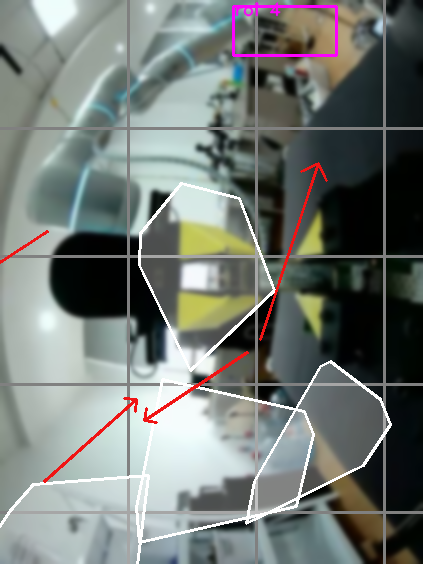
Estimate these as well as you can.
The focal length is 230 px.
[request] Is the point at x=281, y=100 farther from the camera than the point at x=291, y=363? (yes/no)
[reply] yes
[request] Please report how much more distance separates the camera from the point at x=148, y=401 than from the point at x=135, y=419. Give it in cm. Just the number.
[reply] 43
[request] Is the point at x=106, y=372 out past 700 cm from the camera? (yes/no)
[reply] no
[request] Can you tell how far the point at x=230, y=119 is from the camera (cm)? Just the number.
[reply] 233
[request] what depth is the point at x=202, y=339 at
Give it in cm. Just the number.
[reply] 200
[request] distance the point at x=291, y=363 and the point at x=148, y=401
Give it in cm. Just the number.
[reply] 283
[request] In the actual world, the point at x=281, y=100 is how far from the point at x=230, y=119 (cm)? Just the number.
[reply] 101
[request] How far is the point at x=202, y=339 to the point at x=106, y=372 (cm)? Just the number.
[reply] 206
